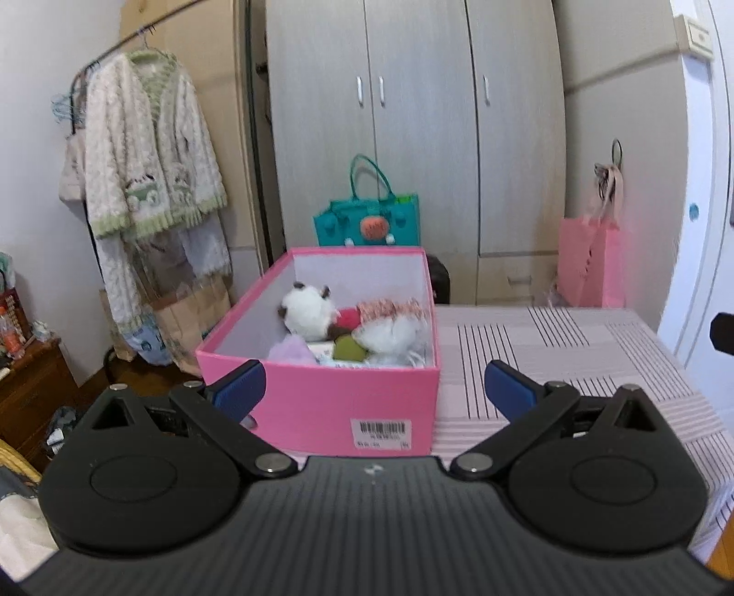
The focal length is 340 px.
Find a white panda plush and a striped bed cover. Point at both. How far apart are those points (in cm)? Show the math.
White panda plush: at (305, 312), depth: about 44.6 cm
Striped bed cover: at (574, 349), depth: about 41.8 cm
Offset across the image: about 37.7 cm
Depth offset = 44.6 - 41.8 = 2.8 cm
Straight-line distance = sqrt(offset across the image^2 + depth offset^2) = sqrt(37.7^2 + 2.8^2) = 37.8 cm
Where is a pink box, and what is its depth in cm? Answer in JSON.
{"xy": [321, 404], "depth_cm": 26.3}
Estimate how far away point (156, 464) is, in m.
0.052
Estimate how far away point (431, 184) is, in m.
1.126
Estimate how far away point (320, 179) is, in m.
1.135
